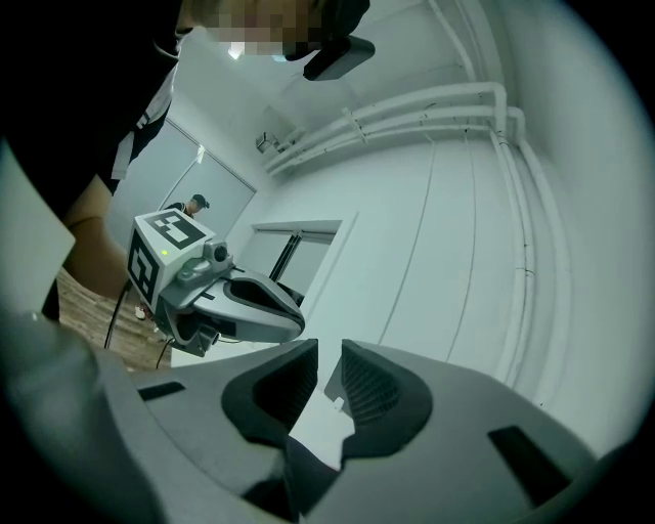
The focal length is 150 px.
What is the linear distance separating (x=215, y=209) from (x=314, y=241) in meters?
2.09

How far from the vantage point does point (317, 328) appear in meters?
0.96

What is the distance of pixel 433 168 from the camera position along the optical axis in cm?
97.1

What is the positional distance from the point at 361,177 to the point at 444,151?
2.612 ft

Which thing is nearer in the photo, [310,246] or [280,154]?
[310,246]

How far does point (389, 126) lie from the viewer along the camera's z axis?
1.13 m

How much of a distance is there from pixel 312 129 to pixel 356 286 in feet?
8.91

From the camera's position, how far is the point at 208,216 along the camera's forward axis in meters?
2.25

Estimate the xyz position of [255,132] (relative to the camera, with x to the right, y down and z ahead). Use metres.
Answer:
(-1.441, -2.534, 2.315)

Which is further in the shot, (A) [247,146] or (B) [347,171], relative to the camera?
(A) [247,146]

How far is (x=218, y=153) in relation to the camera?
82.09 inches

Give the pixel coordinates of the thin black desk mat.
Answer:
(309, 470)

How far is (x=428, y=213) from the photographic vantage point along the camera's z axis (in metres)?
0.87

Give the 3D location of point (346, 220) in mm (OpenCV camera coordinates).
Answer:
(136, -340, 1218)

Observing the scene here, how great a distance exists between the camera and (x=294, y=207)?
1.92 metres

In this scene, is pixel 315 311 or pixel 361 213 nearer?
pixel 315 311

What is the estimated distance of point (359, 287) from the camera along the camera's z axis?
3.054 feet

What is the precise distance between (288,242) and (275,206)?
0.85 meters
